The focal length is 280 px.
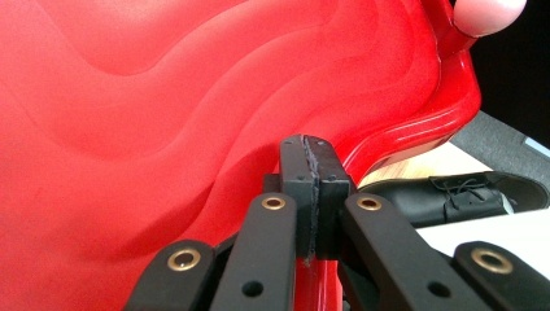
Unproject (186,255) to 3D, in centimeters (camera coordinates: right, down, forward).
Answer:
(-2.0, 2.2, 6.2)

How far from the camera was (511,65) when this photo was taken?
1039 millimetres

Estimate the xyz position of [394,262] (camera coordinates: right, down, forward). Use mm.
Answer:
(23, 21, 54)

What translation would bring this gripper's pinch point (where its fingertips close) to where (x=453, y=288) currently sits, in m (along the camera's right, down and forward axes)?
(0.021, 0.021, -0.064)

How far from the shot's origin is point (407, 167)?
1.660 feet

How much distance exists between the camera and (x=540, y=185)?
402 mm

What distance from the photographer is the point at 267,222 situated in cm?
6.7

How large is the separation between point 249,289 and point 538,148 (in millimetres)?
1959

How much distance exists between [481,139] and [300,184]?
5.658ft

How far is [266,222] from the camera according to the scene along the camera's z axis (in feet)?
0.221

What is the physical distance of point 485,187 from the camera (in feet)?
1.294

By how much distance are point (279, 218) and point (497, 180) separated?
469mm

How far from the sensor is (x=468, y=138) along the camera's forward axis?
1.438m

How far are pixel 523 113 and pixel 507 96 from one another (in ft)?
0.362

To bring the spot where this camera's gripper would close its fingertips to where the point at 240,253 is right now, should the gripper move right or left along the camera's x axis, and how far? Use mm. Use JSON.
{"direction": "left", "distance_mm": 17}

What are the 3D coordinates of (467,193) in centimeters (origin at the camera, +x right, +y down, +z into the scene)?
(26.9, 5.3, 39.0)

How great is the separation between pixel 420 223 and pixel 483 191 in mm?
96

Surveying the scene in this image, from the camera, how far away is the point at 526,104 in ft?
3.681

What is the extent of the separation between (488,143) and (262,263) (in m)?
1.758

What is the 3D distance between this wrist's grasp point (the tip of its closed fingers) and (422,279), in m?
0.067

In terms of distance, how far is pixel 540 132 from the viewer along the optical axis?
1208mm
